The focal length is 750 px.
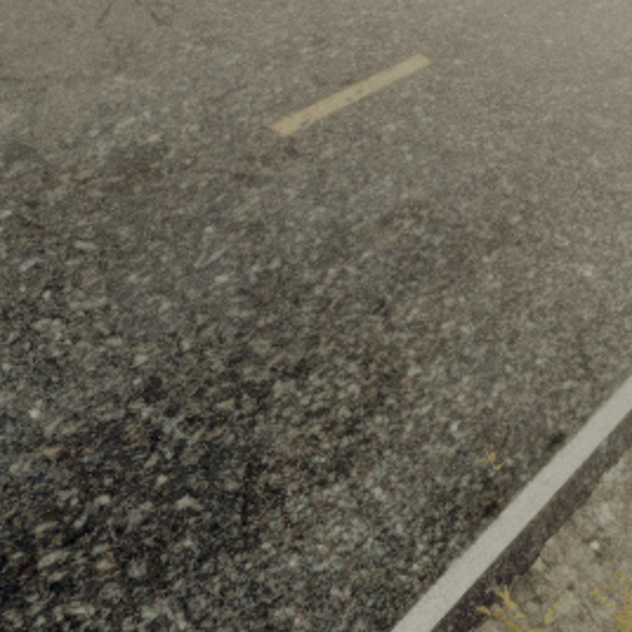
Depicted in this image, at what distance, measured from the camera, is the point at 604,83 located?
8855mm

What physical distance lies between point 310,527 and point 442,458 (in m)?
1.15

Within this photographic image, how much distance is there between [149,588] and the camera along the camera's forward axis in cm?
419

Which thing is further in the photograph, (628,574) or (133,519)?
(628,574)

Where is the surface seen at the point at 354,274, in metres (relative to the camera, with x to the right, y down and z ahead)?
(0.27, -0.31, 6.11)

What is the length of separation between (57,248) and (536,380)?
3770mm

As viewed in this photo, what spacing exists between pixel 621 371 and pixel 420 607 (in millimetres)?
2807

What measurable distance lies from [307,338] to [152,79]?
3022 mm

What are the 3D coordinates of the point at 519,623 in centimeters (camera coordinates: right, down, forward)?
(129, 201, 498)

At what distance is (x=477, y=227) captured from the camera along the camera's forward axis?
22.5ft

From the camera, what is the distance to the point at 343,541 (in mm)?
4764

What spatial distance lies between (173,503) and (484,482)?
7.22ft

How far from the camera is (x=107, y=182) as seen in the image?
5.95m

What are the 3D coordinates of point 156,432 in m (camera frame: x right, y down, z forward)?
(-1.05, 0.77, 4.77)

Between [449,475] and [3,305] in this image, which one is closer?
[3,305]

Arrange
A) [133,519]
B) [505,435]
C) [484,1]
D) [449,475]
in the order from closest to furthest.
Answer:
[133,519] → [449,475] → [505,435] → [484,1]

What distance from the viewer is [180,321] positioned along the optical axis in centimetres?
534

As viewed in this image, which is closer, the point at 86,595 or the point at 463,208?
the point at 86,595

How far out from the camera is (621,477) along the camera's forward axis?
19.5ft

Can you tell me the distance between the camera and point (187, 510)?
4.54 metres

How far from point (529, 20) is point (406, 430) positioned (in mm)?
5942

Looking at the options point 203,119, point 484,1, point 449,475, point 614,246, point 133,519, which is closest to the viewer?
point 133,519

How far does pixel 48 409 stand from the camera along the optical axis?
463cm
